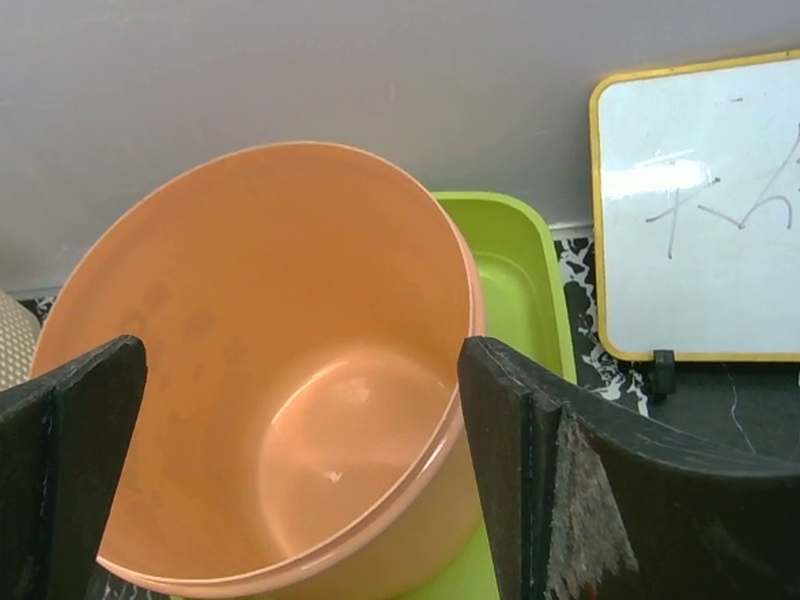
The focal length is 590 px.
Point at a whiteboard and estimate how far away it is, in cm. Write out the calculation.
Position in the image: (750, 147)
Opposite edges: (749, 59), (749, 359)
Size in pixels = 359 − 59 = 300 px
Physical size ≈ 20.9 cm
Depth = focal length × physical size / size in pixels = 590 × 20.9 / 300 = 41.1 cm
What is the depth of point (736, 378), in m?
0.43
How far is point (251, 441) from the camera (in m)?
0.49
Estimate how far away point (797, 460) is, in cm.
39.3
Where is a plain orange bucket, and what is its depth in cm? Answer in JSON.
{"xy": [286, 274], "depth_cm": 43.3}
